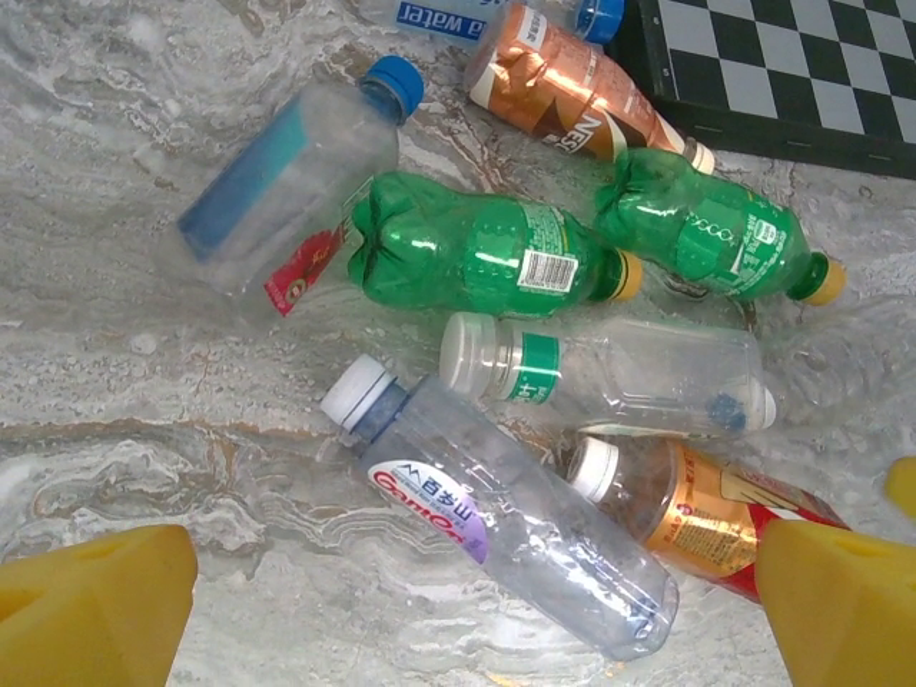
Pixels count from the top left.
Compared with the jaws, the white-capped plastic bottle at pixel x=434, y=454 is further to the left in the image.
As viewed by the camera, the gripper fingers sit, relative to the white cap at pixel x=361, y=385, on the right.
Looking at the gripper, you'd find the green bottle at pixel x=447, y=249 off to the left in this shot.
